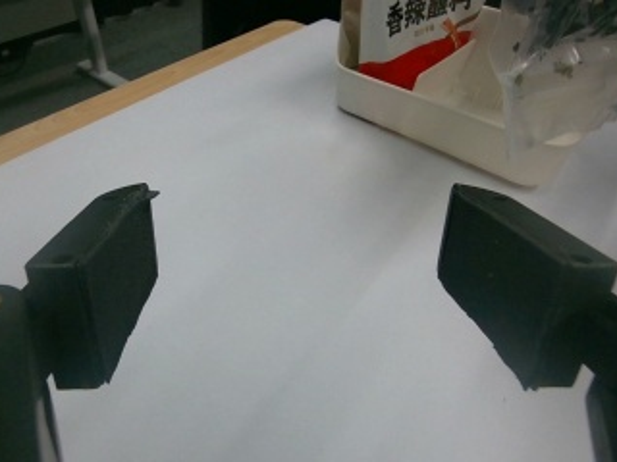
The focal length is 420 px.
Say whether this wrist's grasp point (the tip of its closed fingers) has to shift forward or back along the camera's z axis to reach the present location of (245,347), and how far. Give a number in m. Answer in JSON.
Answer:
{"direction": "forward", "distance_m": 0.138}

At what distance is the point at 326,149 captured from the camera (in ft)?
1.306

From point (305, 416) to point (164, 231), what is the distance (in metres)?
0.164

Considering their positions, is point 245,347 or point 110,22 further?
point 110,22

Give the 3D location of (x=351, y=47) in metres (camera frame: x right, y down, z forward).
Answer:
(0.041, -0.176, 0.403)

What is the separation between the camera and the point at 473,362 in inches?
10.14

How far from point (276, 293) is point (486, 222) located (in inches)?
7.71

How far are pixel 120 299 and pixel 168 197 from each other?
263 millimetres

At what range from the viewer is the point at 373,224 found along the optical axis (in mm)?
332

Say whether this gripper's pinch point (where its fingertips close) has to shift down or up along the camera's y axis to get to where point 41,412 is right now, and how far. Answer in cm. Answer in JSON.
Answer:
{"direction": "down", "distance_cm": 2.7}

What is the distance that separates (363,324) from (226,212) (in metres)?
0.135

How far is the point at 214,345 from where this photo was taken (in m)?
0.245

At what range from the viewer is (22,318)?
0.060 metres

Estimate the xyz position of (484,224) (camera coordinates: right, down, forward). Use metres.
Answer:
(0.038, -0.001, 0.095)

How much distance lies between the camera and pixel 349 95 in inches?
16.56

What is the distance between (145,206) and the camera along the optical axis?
0.308ft

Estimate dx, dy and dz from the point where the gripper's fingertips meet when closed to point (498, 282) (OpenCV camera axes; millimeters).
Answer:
(45, 15, -16)

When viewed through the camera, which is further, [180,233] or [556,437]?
[180,233]

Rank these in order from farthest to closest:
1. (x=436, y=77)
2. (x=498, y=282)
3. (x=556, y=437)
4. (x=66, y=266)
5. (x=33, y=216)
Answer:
(x=436, y=77)
(x=33, y=216)
(x=556, y=437)
(x=498, y=282)
(x=66, y=266)

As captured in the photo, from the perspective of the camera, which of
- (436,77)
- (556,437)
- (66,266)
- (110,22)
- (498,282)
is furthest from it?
(110,22)

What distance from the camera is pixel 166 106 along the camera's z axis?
423 millimetres

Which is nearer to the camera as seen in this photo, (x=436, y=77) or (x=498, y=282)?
(x=498, y=282)

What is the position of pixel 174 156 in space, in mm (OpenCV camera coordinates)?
(-120, -66, 365)

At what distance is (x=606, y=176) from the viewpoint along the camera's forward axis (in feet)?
1.357

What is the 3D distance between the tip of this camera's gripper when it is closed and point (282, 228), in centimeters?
21.2

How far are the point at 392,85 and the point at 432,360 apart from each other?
9.73 inches

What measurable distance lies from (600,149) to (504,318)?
1.466 ft
